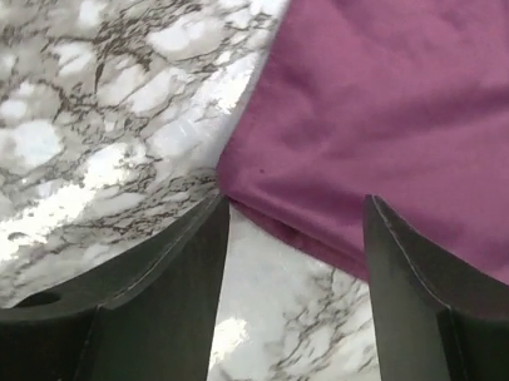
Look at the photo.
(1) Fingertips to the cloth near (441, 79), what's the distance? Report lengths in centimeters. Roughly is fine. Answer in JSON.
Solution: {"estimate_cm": 19}
